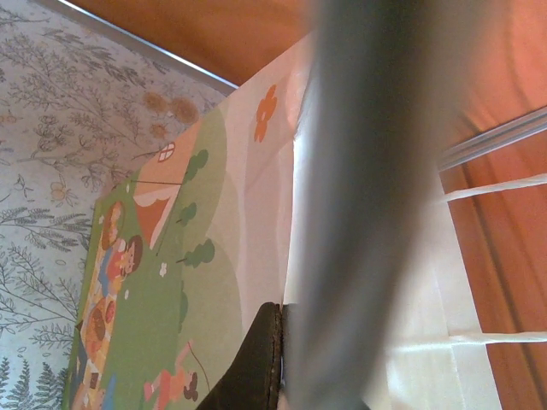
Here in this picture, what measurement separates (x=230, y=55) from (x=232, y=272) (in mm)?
437

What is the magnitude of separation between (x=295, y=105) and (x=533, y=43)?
0.61 m

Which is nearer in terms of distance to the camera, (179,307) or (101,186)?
(179,307)

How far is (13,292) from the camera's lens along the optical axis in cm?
25.3

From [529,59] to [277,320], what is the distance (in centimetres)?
69.2

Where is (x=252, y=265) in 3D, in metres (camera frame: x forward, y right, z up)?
(0.124, -0.008, -0.023)

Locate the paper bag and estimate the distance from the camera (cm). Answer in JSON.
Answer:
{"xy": [171, 256], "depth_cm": 17.4}

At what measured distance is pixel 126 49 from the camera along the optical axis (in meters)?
0.40

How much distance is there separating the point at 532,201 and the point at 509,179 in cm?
6.4

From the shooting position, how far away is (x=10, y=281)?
0.833ft

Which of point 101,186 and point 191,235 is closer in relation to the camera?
point 191,235

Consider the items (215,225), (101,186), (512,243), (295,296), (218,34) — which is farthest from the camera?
(512,243)

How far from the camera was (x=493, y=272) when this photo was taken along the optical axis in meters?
0.70

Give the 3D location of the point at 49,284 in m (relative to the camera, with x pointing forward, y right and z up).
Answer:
(0.270, -0.184, -0.065)

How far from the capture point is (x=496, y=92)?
0.63m

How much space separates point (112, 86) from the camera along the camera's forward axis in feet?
1.21

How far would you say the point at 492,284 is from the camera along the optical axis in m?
0.70

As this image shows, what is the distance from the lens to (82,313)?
0.27 m
